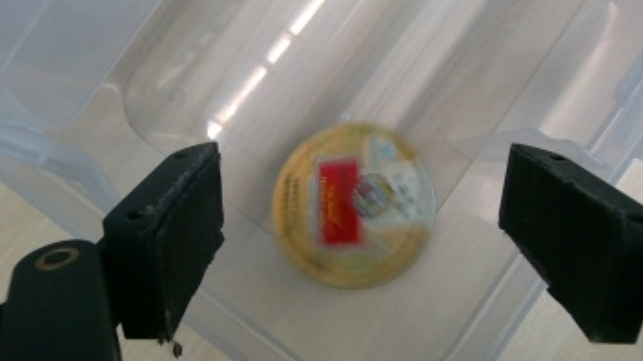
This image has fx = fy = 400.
Does the round gold candy tin near (352, 205) stretch wider than 20 centimeters? Answer yes or no.
Answer: no
Range to the round gold candy tin near (352, 205)? (Unit: centimeters)
Answer: 19.0 centimeters
